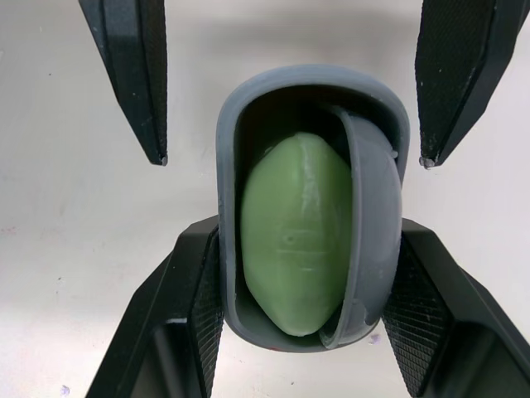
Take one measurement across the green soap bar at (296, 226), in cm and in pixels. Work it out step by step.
True span ≈ 4.3 cm
Edges: (296, 134), (296, 335)
Apparent span = 335 - 134 = 201 px
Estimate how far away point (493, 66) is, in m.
0.075
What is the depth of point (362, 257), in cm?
6.0
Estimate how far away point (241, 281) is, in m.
0.076
